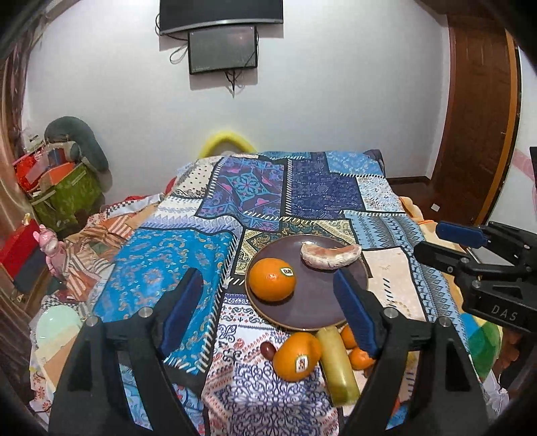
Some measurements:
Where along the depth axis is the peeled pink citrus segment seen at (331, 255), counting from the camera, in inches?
Its depth is about 12.9 in.

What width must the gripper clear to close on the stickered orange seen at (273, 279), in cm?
It's about 6.9 cm across.

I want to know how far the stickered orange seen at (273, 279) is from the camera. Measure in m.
I'd estimate 0.265 m.

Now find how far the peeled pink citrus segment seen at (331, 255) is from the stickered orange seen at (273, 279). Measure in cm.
Around 11.8 cm.

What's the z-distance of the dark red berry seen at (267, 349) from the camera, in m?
I'd say 0.222 m.

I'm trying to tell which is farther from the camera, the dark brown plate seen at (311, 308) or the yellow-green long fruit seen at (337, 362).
Probably the dark brown plate.

